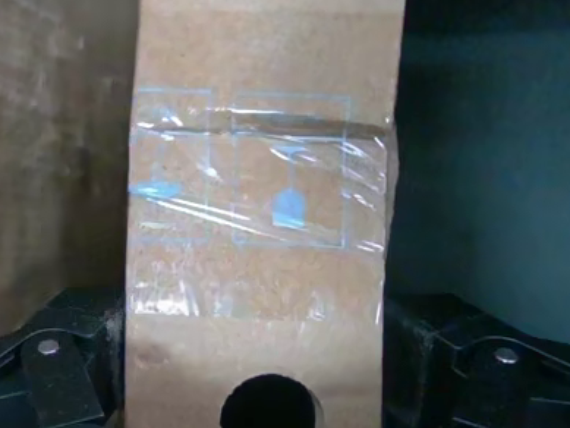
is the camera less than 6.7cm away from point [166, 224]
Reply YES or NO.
NO
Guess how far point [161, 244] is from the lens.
12.9cm
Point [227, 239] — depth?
13.0cm
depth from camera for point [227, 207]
13.1cm
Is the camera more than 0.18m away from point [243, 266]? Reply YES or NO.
NO
